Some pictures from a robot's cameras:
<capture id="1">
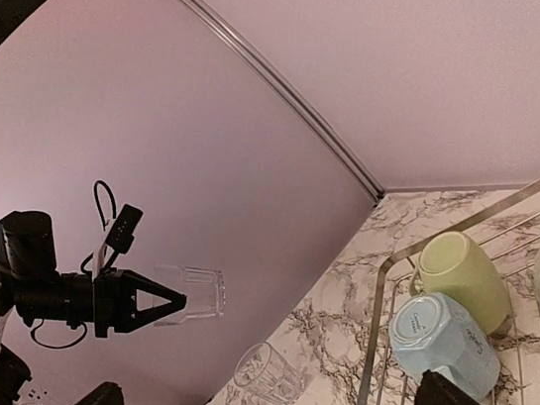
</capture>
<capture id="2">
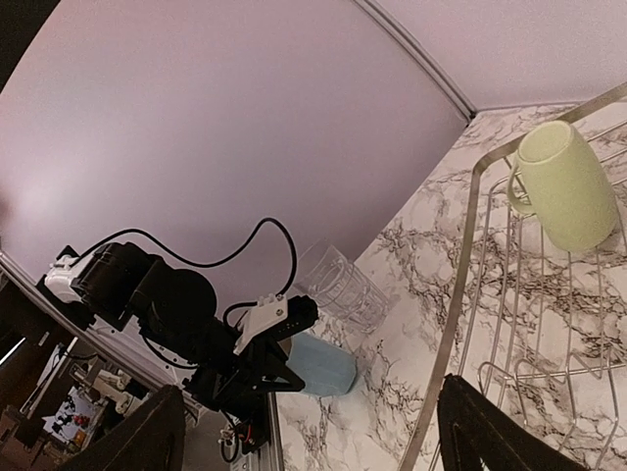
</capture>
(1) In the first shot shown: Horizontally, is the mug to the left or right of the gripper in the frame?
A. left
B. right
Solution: B. right
